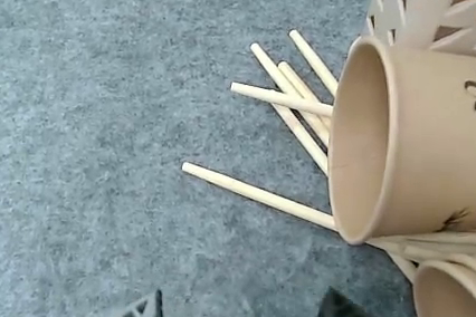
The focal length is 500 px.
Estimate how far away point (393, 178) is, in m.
0.157
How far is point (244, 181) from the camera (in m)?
0.235
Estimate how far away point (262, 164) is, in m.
0.239
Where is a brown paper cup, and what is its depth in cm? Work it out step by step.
Location: (447, 142)
Edge pixels: (446, 55), (446, 229)
Apparent span = 229 - 55 = 174 px
True span ≈ 5.8 cm
Depth = focal length * true span / apparent span = 500 * 5.8 / 174 = 16.7 cm
